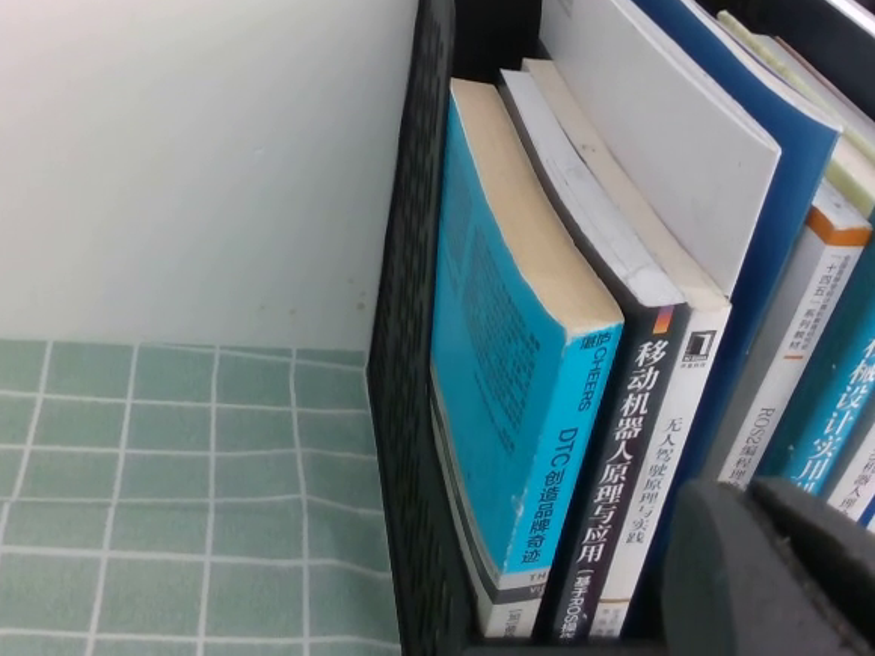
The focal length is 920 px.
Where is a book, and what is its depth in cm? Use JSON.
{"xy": [528, 324], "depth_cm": 28.8}
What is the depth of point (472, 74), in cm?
46.3
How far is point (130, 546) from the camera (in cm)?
48.0
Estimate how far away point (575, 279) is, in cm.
28.6
